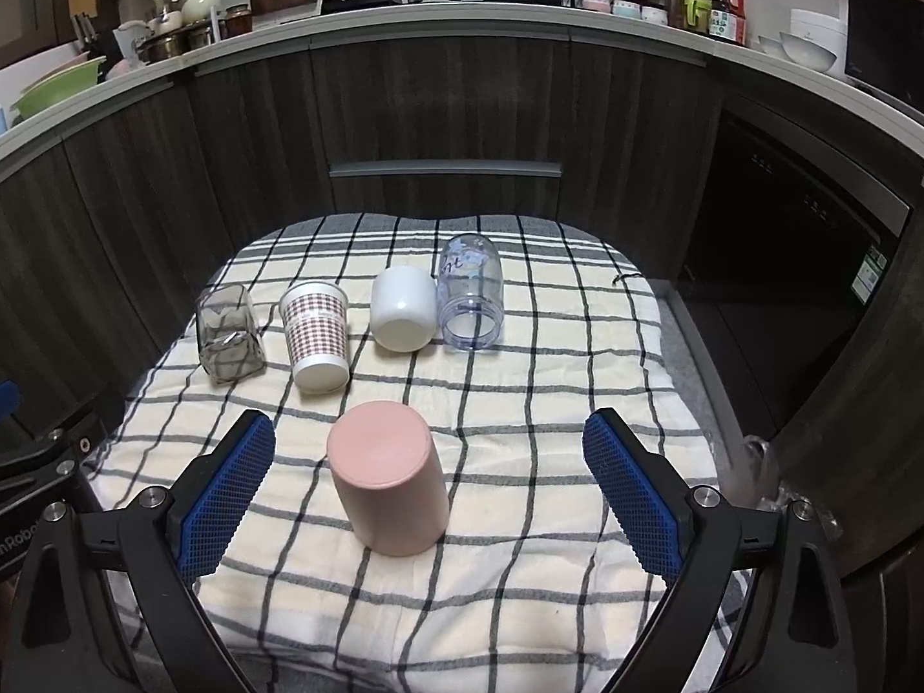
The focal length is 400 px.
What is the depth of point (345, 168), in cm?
95.9
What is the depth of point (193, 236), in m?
0.955
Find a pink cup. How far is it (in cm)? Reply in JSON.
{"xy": [384, 463], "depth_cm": 19.1}
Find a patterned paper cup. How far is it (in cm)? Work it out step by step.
Position in the image: (313, 309)
Edges: (285, 337), (347, 336)
Size in the image = √((347 − 285)² + (337 − 336)²) = 62 px
Physical size ≈ 5.7 cm
Depth = focal length × physical size ÷ size in the image = 400 × 5.7 ÷ 62 = 36.8 cm
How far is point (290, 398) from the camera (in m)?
0.355
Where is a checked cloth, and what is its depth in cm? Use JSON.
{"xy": [532, 597], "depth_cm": 20.7}
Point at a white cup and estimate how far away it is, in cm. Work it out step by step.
Position in the image: (402, 311)
Edges: (403, 266), (403, 352)
Size in the image = 352 − 266 = 86 px
Physical size ≈ 8.4 cm
Depth = focal length × physical size ÷ size in the image = 400 × 8.4 ÷ 86 = 39.1 cm
